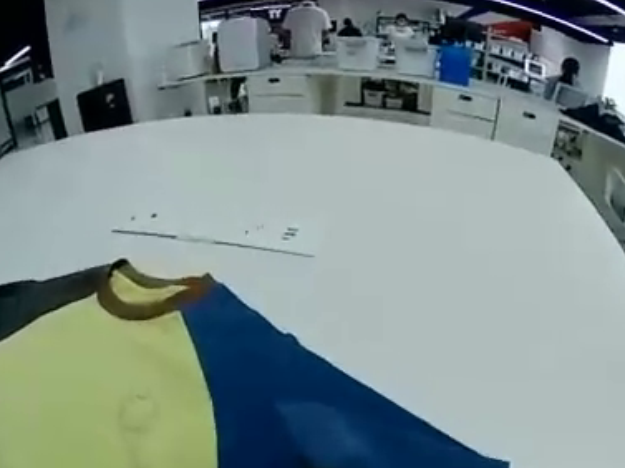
please estimate depth for the point at (542, 360)
Round it. Reply in plain English. Answer: 9 inches, roughly.
At what distance from the camera does the point at (40, 163) appear? Round it. Reply in plain English. Answer: 35 inches, roughly.
the depth at the point at (140, 453)? Round it. Reply in plain English. Answer: Somewhere near 7 inches.
What's the distance from my viewpoint to the point at (219, 133)? Round it. Reply in plain English. Answer: Around 31 inches.
